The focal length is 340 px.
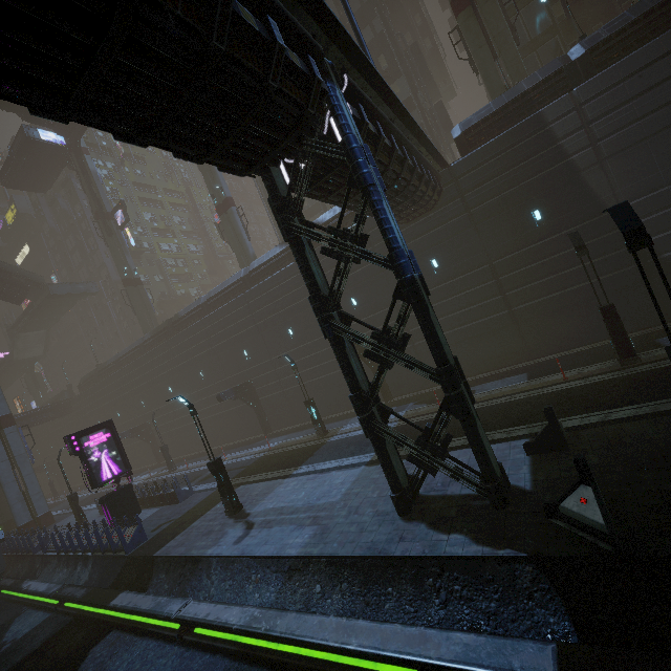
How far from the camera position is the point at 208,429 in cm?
3422

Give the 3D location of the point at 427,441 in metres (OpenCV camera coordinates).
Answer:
(2.37, 2.75, 8.66)

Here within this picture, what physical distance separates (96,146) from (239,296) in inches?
2069

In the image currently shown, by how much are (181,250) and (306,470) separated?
2351 inches

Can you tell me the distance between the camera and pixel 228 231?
110ft

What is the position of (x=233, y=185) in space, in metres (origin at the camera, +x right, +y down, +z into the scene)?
(-24.09, -35.45, 79.06)

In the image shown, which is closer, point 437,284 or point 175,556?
point 175,556

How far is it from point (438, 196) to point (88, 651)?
24192 millimetres

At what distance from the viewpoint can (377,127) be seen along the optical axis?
34.8 ft

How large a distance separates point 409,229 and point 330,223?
5.88m

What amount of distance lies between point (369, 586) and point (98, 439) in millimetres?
17654

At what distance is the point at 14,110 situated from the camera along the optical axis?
3594cm

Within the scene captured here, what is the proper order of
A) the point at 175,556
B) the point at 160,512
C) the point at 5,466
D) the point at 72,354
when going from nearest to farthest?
1. the point at 175,556
2. the point at 160,512
3. the point at 5,466
4. the point at 72,354

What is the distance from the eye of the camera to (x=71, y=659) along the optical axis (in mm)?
11016

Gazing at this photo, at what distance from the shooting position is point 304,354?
86.4 ft

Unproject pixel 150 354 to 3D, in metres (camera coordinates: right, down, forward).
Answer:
(-19.99, 2.10, 36.25)

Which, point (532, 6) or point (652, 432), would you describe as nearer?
point (652, 432)

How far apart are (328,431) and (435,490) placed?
40.4ft

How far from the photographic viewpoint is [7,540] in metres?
24.1

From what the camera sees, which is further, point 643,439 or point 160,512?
point 160,512

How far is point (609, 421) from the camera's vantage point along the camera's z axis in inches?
386

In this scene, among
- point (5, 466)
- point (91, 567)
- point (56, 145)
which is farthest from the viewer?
point (56, 145)

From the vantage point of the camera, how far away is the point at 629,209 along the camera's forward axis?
6.91m
